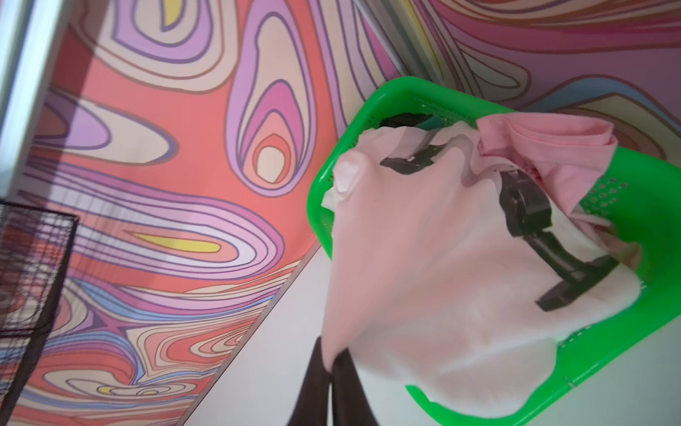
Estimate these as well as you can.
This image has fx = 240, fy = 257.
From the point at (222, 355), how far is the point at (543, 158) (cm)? A string stretched from the point at (222, 355) to the point at (543, 158) would measure 79.2 centimeters.
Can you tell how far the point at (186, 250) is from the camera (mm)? Looking through the camera, the point at (186, 250) is about 440 millimeters away.
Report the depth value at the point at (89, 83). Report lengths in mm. The camera is separated from the point at (89, 83) by 263 millimeters.
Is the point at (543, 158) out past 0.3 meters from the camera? No.
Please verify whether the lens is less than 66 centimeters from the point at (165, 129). Yes.
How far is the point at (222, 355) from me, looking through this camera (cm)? The point at (222, 355) is at a depth of 67.3 centimeters.
